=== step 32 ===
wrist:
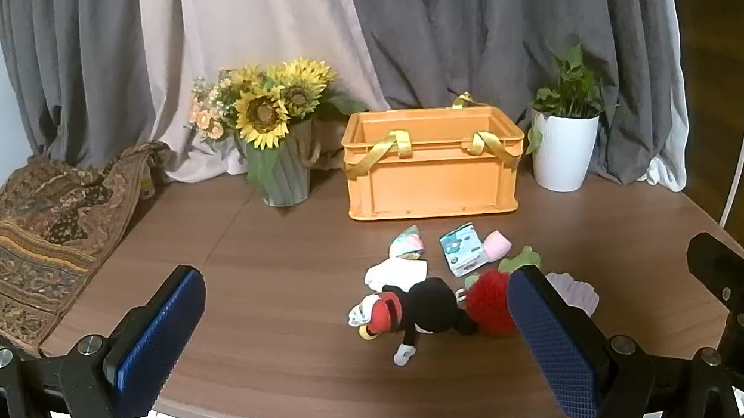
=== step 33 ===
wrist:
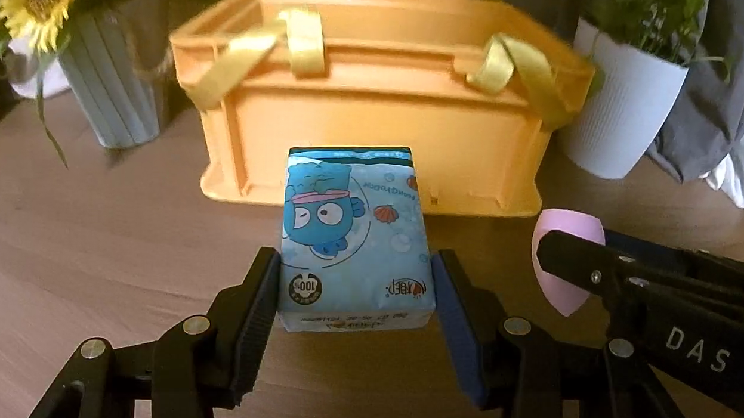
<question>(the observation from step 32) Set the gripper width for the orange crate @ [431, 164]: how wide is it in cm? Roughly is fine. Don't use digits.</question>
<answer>Twenty-eight centimetres.</answer>
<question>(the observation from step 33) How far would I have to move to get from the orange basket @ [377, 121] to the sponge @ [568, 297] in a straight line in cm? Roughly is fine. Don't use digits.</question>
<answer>Sixteen centimetres.</answer>
